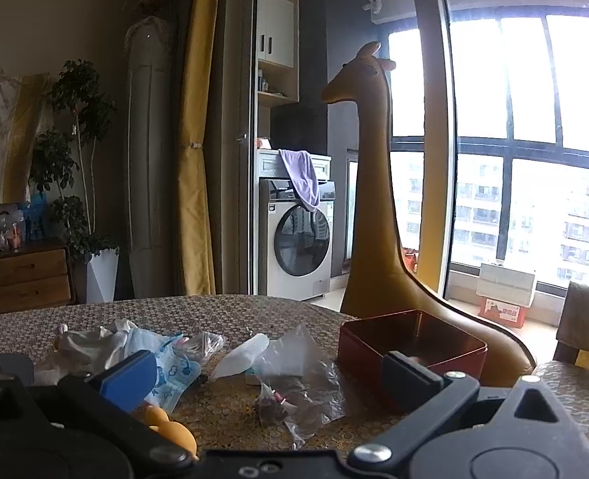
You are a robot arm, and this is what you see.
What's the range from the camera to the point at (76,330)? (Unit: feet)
~2.0 feet
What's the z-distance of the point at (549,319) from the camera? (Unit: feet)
~6.2 feet
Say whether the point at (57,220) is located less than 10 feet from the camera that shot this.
Yes
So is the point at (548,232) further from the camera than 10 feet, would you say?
No
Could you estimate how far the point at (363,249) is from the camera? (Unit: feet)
~3.4 feet
